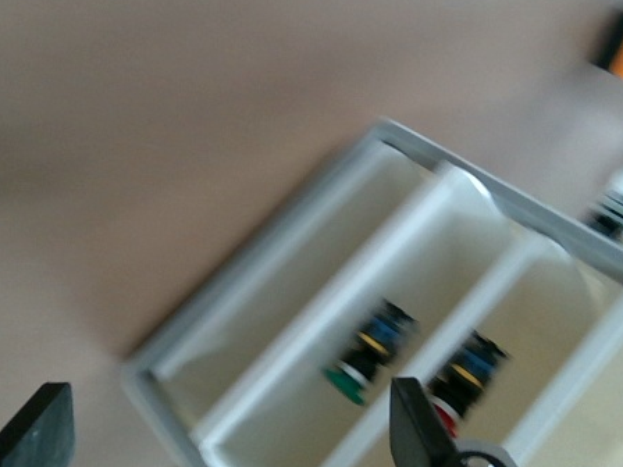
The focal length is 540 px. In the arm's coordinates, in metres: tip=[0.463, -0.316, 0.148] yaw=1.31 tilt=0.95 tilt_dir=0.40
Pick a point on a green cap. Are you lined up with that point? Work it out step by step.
Green cap: at (362, 366)
Going straight down, the gripper lands at: (22, 144)
Offset right in the picture ≈ 0.134 m
Offset up in the picture ≈ -0.214 m
Picture right, in the arm's axes = (cos(yaw), sin(yaw)) = (cos(1.31), sin(1.31)) = (0.258, 0.966)
Picture up, in the arm's axes = (-sin(yaw), cos(yaw)) = (-0.966, 0.258)
Move = offset right × picture right + offset up × picture up = 0.134 × (0.258, 0.966) + (-0.214) × (-0.966, 0.258) = (0.241, 0.074) m
Target = tip + move = (0.463, -0.316) + (0.241, 0.074) = (0.704, -0.242) m
Distance to move = √(0.241² + 0.074²) = 0.252 m
Lined up (within 0.02 m)? 0.252 ≥ 0.02, so no
